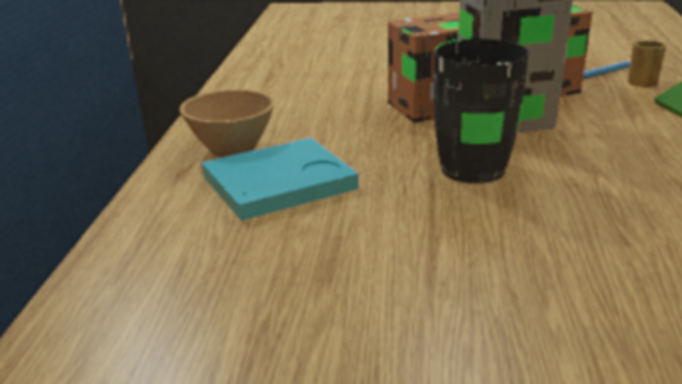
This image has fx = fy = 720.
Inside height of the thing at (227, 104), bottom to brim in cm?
5.3 centimeters

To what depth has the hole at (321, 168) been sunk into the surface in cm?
0.3 centimeters

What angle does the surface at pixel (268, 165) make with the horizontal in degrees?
0 deg

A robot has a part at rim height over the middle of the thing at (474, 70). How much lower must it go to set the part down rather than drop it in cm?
12.6 centimeters

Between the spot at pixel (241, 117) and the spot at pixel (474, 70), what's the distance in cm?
31.9 centimeters

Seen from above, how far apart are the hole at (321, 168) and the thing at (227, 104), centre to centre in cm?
15.1 centimeters

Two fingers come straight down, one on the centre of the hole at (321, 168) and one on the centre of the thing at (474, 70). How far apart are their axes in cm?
17.0 centimeters

